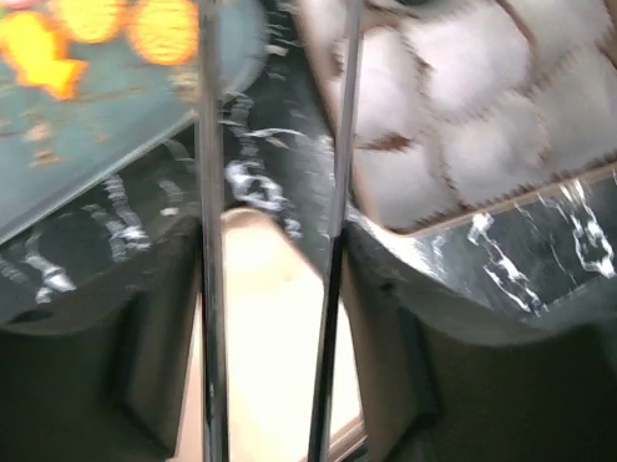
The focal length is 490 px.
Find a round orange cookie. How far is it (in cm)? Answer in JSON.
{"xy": [163, 19], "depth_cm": 32.2}
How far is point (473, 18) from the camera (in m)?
0.31
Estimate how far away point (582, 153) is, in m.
0.31
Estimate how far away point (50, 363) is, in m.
0.05
